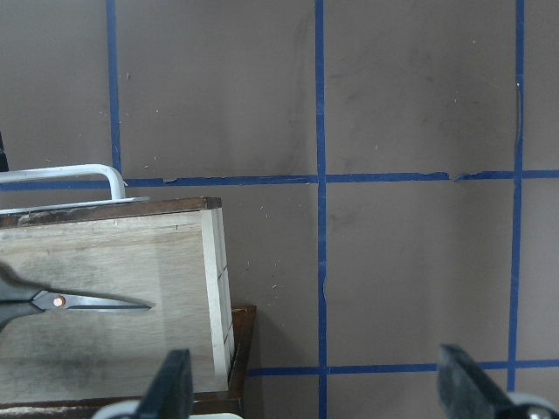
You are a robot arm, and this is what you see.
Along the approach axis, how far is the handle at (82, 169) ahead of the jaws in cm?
17.6
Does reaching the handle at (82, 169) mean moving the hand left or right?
left
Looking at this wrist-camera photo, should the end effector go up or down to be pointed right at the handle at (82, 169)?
up
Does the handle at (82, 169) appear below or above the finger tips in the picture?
above
